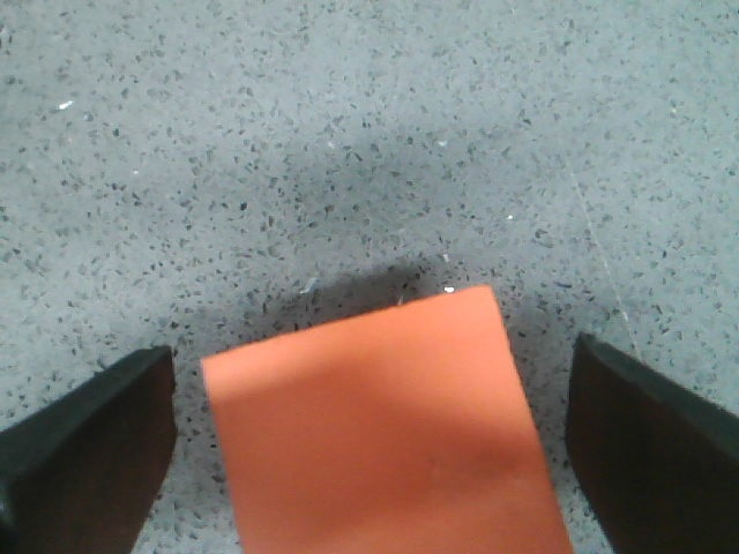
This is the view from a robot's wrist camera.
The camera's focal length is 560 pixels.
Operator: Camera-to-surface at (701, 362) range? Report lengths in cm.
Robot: 17.9 centimeters
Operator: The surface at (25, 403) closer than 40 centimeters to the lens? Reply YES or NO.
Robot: YES
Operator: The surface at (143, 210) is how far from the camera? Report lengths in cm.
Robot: 17.3 centimeters
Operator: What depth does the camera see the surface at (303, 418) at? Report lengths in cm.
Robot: 10.5 centimeters
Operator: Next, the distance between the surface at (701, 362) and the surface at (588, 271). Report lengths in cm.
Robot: 4.4 centimeters
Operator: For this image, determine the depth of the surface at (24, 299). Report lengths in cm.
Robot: 16.3 centimeters
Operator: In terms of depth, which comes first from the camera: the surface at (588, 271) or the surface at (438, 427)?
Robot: the surface at (438, 427)
